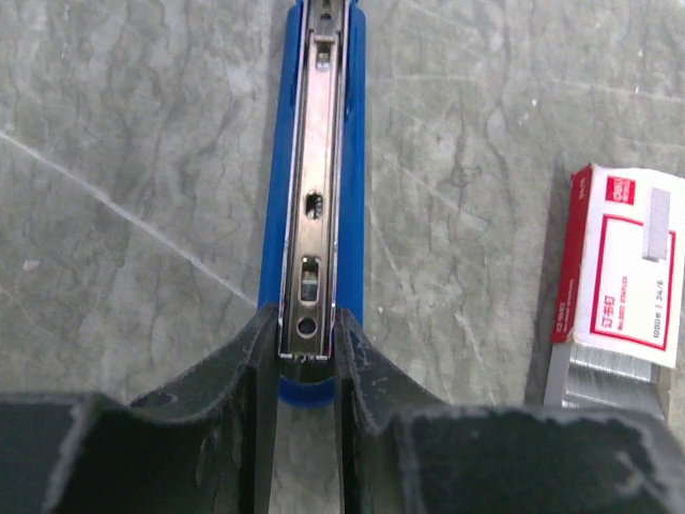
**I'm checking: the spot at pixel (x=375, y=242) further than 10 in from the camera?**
no

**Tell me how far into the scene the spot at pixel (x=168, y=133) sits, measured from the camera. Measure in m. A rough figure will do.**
~0.17 m

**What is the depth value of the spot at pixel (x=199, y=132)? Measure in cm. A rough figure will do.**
~18 cm

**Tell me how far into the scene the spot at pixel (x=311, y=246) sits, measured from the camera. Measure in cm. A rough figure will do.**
~14 cm

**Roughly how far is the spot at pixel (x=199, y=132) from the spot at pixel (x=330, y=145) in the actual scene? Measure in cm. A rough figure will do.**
~6 cm

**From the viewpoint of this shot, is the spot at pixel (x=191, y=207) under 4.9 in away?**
no

